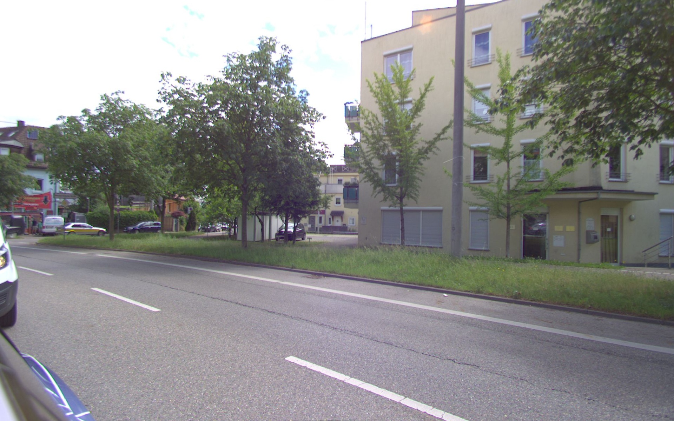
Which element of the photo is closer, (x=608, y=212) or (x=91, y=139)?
(x=608, y=212)

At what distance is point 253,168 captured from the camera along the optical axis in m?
14.3

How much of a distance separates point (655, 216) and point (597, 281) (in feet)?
40.9

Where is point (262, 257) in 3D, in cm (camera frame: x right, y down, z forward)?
(-250, 168, 1264)

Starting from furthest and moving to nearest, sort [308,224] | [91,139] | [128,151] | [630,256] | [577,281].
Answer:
[308,224], [128,151], [91,139], [630,256], [577,281]

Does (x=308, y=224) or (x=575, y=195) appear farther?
(x=308, y=224)

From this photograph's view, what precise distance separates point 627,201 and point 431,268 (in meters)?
12.4

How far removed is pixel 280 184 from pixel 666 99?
11082mm

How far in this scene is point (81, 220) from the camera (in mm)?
38396

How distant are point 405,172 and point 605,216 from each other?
9048 millimetres

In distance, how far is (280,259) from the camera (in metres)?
11.9

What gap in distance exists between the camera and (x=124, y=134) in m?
19.1

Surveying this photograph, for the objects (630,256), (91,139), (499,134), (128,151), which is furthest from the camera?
(128,151)

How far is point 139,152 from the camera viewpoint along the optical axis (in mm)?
21780

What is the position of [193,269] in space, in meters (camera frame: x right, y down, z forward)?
(-4.36, 1.85, 11.03)

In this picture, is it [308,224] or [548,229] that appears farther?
[308,224]

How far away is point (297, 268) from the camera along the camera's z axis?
428 inches

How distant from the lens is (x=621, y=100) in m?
6.07

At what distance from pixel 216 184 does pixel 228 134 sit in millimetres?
5441

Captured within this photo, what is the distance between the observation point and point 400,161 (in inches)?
644

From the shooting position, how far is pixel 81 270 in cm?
1037

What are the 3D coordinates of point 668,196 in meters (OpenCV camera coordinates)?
(15.21, -0.57, 15.81)

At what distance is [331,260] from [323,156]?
3961mm
